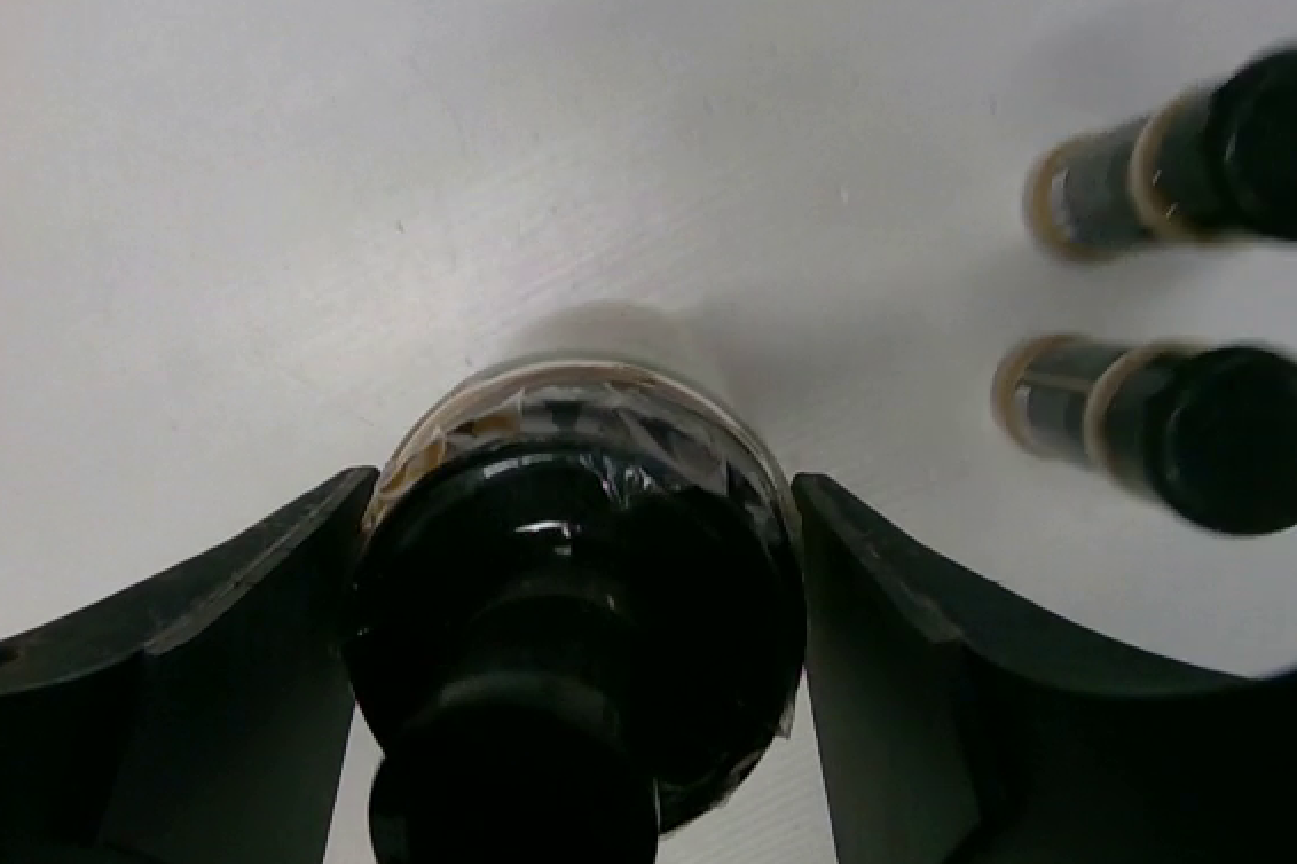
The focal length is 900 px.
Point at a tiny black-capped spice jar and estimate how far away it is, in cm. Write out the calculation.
Pixel: (1229, 434)
Edges: (1163, 500), (1173, 342)
Span in the image = √((1173 − 1163)² + (500 − 342)²) = 158 px
Actual span ≈ 3.4 cm
Distance = focal length × actual span / span in the image = 900 × 3.4 / 158 = 19.4 cm
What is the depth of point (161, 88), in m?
0.292
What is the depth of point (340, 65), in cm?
28.7
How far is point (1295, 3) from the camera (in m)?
0.267
